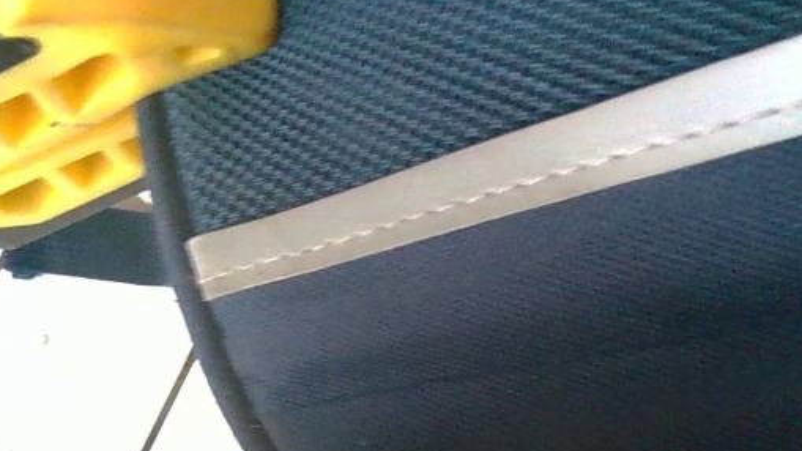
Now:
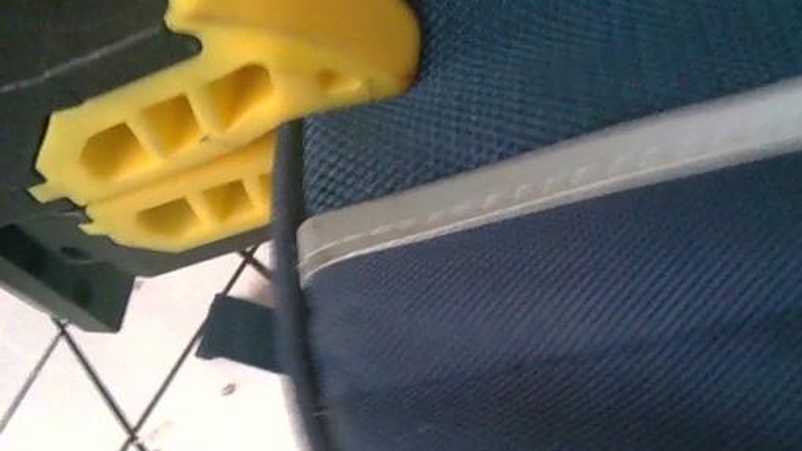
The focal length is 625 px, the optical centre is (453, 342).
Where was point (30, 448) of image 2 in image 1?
out of view
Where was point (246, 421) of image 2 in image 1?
[70, 376]
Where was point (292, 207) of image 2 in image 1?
moved
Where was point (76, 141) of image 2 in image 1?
out of view
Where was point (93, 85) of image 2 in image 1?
out of view
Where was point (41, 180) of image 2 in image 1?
out of view
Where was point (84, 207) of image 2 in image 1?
out of view
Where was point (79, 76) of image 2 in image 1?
out of view
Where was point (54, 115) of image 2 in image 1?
out of view
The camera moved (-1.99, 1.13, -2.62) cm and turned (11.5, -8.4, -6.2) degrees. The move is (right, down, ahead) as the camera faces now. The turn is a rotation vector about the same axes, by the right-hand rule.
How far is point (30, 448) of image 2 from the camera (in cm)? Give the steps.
Match in image 1: out of view, so can't triangulate
Depth ≈ 32.8 cm
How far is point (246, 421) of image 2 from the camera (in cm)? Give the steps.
Match in image 1: (70, 376)
Lens distortion: small
With the camera's turn undone = (70, 376) rotated by (-11.5, 8.4, 6.2) degrees = (171, 462)
Parallax in x = 171 - 246 = -75 px
Pixels from centre = 171 - 453 = -282 px
Depth = (focal length × move right - pixels from centre × move ahead) / parallax = (625 × (-1.99) - (-282) × (-2.62)) / (-75) = (-1243.75 - 738.84) / (-75) = -1982.59 / (-75) = 26.4 cm
